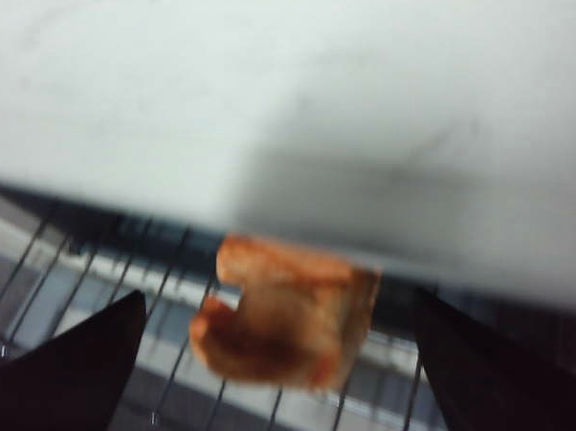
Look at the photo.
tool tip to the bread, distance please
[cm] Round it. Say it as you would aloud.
One centimetre.
